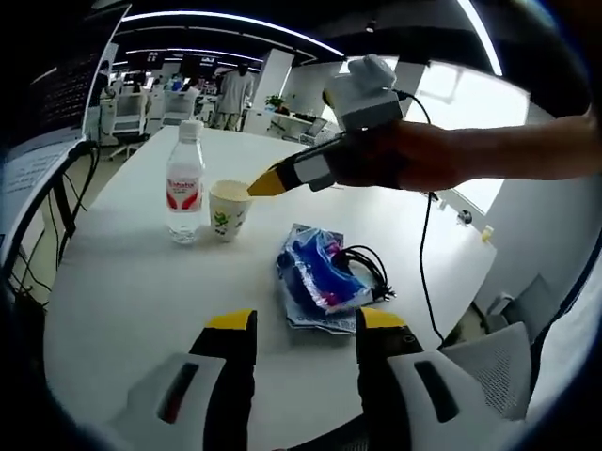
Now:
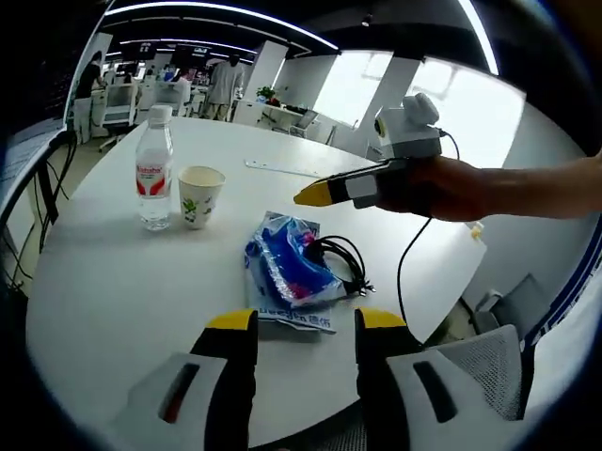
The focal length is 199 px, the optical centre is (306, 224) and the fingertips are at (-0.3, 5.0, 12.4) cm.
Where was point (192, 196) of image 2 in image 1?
[224, 210]
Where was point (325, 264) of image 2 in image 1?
[351, 272]
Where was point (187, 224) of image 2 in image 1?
[218, 236]
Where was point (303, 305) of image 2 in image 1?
[336, 312]
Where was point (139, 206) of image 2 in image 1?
[168, 219]
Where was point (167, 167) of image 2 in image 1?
[200, 182]
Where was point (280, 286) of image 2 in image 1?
[314, 294]
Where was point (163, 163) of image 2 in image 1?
[196, 178]
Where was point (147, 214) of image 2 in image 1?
[176, 227]
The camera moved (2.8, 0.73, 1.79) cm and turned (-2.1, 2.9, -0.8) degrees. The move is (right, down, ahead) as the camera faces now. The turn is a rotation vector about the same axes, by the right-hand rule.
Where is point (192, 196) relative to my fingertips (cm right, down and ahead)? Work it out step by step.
Match in image 1: (224, 210)
Lens distortion: too large to triangulate
Depth: about 23.6 cm
Right of the camera: about -15.6 cm
Down from the camera: about -3.7 cm
Offset = (right, down, depth) - fingertips = (-15.6, -3.7, 23.6) - (-0.3, 5.0, 12.4) = (-15.3, -8.7, 11.2) cm
Would the fingertips close on that exact spot? no
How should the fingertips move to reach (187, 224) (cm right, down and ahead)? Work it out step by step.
Match in image 1: (218, 236)
Lens distortion: too large to triangulate
Depth: about 26.6 cm
Right of the camera: about -18.3 cm
Down from the camera: about 0.0 cm
Offset = (right, down, depth) - fingertips = (-18.3, 0.0, 26.6) - (-0.3, 5.0, 12.4) = (-18.0, -5.0, 14.2) cm
Would the fingertips close on that exact spot? no
